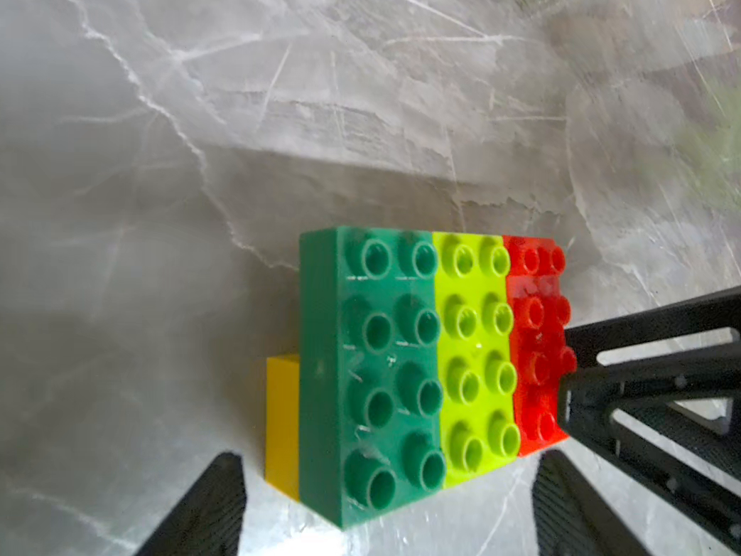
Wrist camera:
Q: What is the depth gap between the gripper fingertips and the yellow lego brick at (280, 379), along the approach direction only? Report lengths in centimeters.
A: 3.5
Q: Is the tool tip left of the yellow lego brick at (280, 379)?
A: No.
